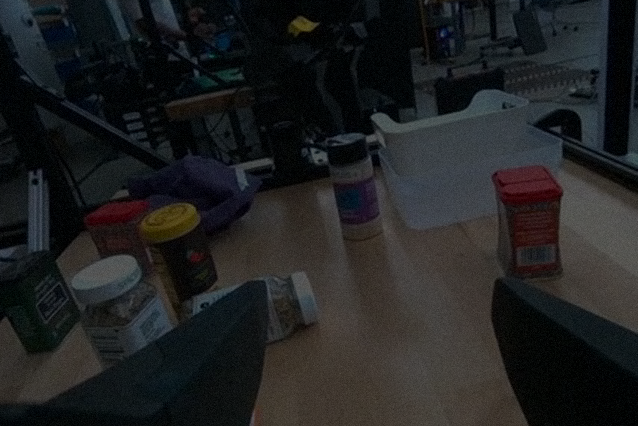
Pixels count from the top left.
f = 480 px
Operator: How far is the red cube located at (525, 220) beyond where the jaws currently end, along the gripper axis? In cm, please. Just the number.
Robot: 27.2
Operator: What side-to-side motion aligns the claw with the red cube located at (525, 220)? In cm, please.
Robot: 14.5 to the right
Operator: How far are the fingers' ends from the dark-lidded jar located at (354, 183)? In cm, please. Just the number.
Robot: 42.0
